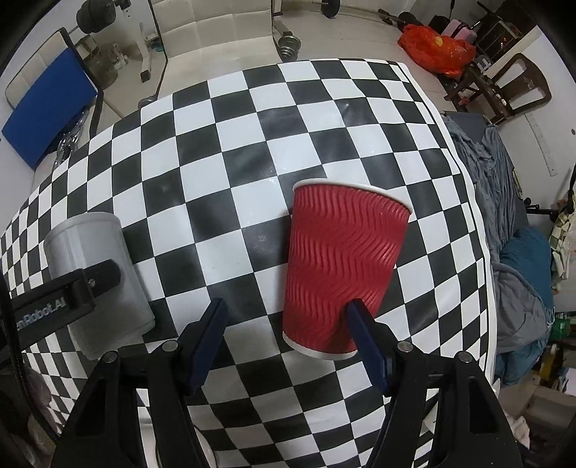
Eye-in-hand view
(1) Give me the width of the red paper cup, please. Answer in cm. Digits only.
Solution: 7.1
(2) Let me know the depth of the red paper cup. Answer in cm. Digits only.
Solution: 12.6
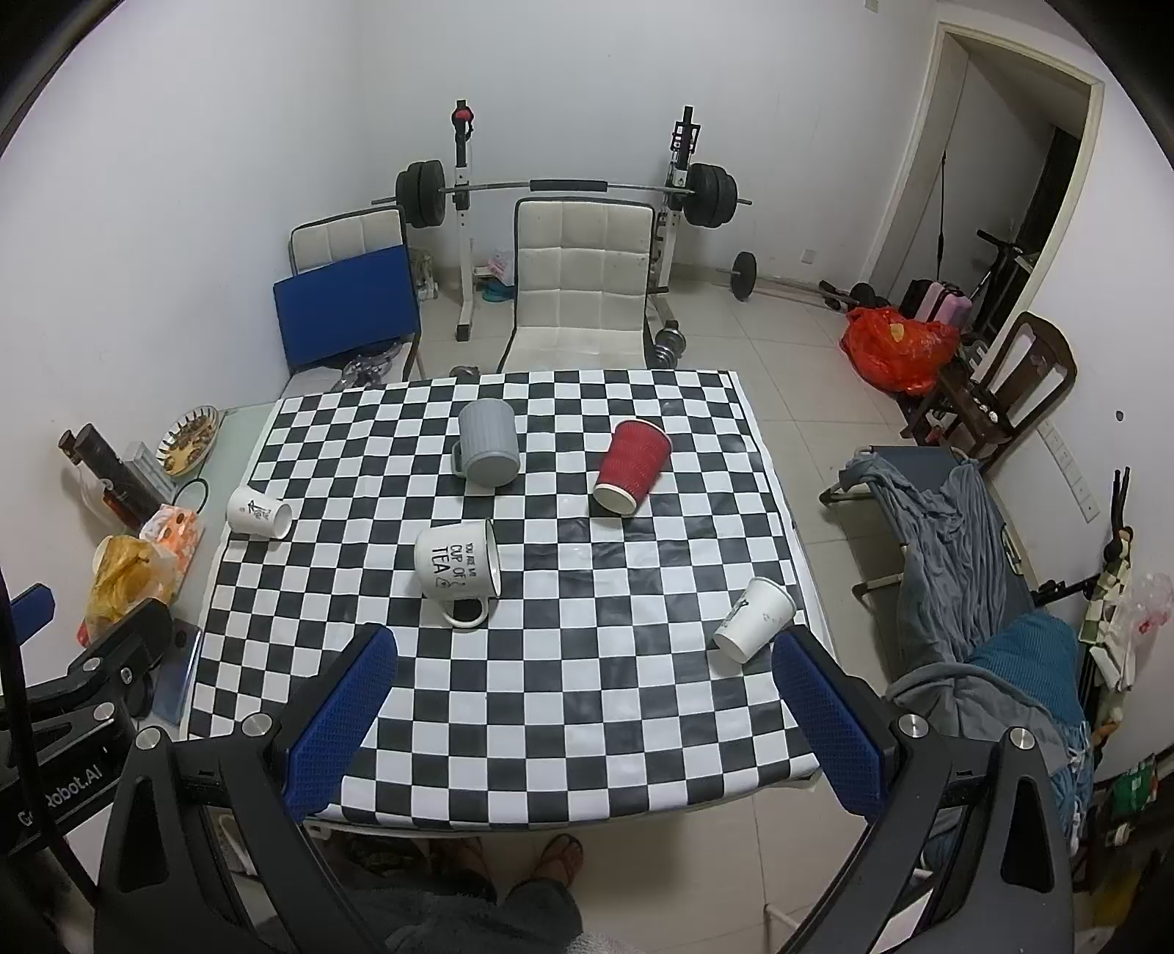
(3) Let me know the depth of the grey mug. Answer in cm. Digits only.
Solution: 59.7
